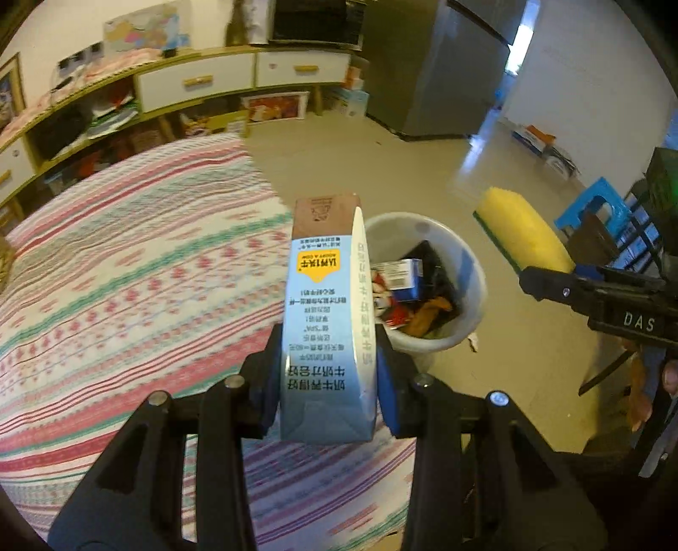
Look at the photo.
Q1. I'm trying to tell which is farther from the camera, the yellow sponge or the patterned cloth at [147, 280].
A1. The patterned cloth.

Q2. I'm trying to tell which is farther from the camera, the small carton at [328, 370] or the white waste bin.
A2. The white waste bin.

Q3. Would a 0.7 inches slot accommodate the small carton at [328, 370] widthwise? (Y/N)
A3. N.

